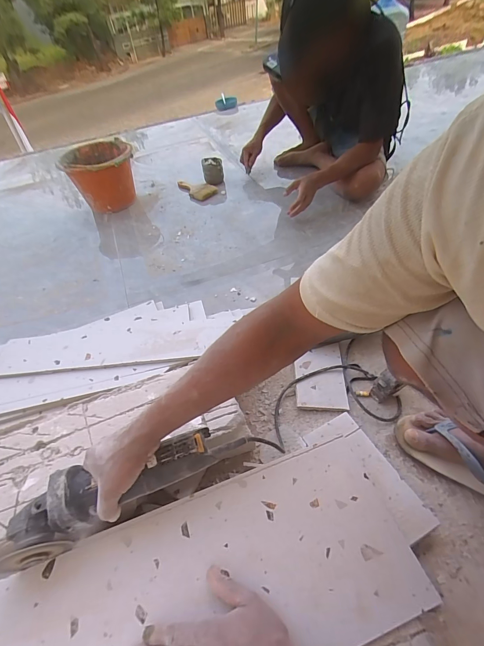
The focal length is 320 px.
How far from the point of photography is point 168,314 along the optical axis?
0.75 m

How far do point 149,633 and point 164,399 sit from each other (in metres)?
0.24

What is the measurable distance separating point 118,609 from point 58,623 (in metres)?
0.07

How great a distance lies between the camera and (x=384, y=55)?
2.963ft

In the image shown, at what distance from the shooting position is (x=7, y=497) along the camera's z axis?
47.6 centimetres

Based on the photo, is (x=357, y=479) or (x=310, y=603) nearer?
(x=310, y=603)

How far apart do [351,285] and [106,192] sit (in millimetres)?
1206

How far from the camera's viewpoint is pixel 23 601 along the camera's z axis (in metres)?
0.38

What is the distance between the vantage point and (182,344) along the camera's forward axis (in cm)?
66.8

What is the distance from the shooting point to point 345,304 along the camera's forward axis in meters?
0.29

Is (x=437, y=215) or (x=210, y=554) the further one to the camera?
(x=210, y=554)

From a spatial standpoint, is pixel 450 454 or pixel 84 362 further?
pixel 84 362

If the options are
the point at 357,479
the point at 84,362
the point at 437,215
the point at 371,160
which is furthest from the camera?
the point at 371,160

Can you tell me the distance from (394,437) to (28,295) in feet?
3.41

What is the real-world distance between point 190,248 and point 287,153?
660 mm

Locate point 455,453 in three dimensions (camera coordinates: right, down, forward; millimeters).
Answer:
(348, 213, 523)

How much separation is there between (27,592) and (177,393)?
0.985 ft

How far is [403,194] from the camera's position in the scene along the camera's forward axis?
224mm

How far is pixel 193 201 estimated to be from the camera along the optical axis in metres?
1.29

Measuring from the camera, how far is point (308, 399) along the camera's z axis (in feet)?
2.07

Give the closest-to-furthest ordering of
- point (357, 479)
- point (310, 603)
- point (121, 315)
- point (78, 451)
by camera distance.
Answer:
1. point (310, 603)
2. point (357, 479)
3. point (78, 451)
4. point (121, 315)

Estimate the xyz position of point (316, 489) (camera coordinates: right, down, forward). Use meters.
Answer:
(0.101, 0.226, 0.435)

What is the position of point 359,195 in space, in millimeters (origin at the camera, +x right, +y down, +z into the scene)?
(408, -443, 1116)
